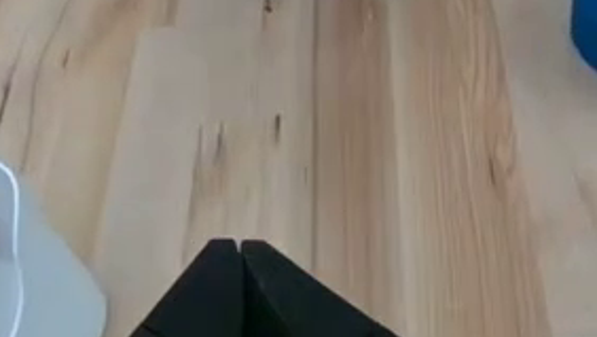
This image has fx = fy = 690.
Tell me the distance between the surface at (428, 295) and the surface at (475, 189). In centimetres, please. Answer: 4.5
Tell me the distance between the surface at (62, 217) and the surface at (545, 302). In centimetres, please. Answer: 20.1
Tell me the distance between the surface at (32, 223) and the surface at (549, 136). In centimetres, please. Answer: 19.0
